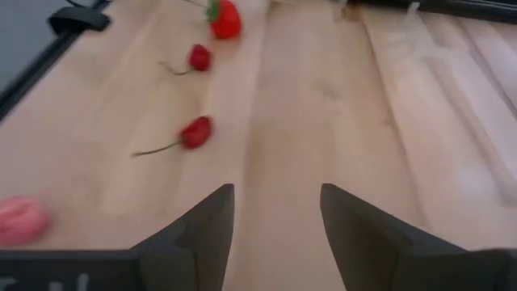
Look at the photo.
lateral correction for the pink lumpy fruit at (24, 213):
Left
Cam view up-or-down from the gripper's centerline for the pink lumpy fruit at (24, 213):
Down
